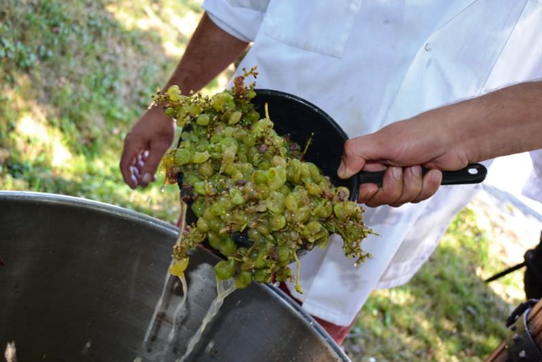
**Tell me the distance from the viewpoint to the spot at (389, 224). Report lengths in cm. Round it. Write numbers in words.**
one hundred forty-five centimetres

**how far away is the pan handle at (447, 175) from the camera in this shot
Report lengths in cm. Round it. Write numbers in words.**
one hundred twenty centimetres

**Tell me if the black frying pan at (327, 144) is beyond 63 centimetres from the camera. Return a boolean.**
true

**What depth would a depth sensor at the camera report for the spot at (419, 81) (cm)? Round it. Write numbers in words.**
one hundred thirty-six centimetres

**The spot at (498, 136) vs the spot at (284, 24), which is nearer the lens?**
the spot at (498, 136)

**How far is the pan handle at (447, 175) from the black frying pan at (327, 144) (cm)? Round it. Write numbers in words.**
sixteen centimetres

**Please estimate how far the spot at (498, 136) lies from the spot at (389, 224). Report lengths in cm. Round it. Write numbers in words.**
thirty centimetres

